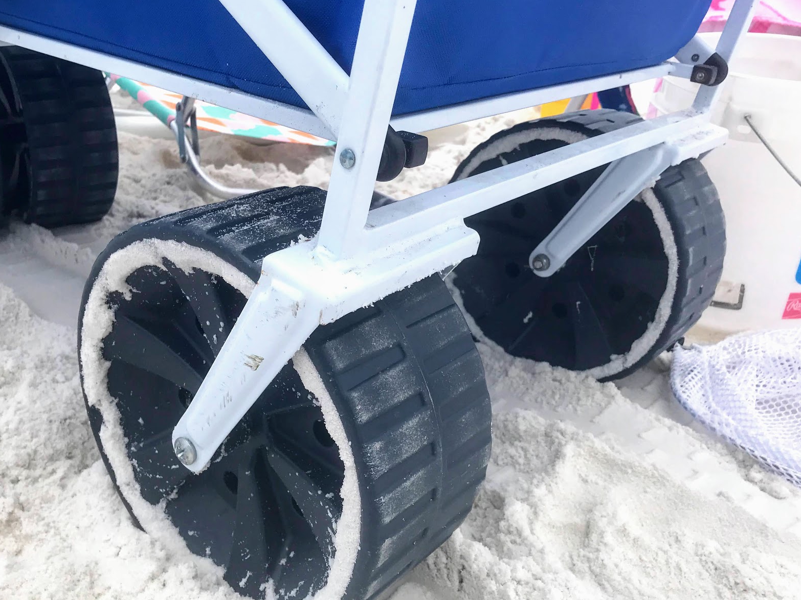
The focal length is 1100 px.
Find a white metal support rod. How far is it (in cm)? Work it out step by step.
Location: (533, 177)
Edge pixels: (367, 228), (721, 129)
Size in the image = sqrt((721 - 367)**2 + (228 - 129)**2) = 368 px
Actual size ~ 24.3 cm
Depth = focal length * actual size / size in the image = 1100 * 24.3 / 368 = 72.6 cm
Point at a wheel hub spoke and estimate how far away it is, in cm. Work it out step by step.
Location: (252, 532)
Edge pixels: (247, 595), (257, 452)
Size in the image = sqrt((257 - 247)**2 + (595 - 452)**2) = 143 px
Actual size ~ 9.8 cm
Depth = focal length * actual size / size in the image = 1100 * 9.8 / 143 = 75.4 cm
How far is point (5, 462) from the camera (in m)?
0.87
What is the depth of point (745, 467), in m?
0.98
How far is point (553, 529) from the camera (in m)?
0.87
